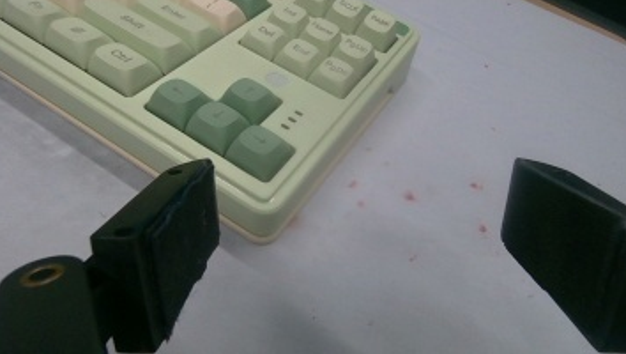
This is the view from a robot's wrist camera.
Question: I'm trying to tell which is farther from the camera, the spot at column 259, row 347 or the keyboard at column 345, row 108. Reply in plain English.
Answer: Probably the keyboard at column 345, row 108.

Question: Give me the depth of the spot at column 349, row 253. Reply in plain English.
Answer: It's 6.0 inches away.

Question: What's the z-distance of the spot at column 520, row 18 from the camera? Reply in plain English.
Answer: 13.5 inches.

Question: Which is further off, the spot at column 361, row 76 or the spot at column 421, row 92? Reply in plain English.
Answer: I think the spot at column 421, row 92.

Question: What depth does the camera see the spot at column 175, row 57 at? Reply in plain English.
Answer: Around 6.4 inches.

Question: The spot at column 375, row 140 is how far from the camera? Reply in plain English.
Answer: I'd say 7.8 inches.

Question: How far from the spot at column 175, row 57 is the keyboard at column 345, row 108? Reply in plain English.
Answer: 3.0 inches or so.

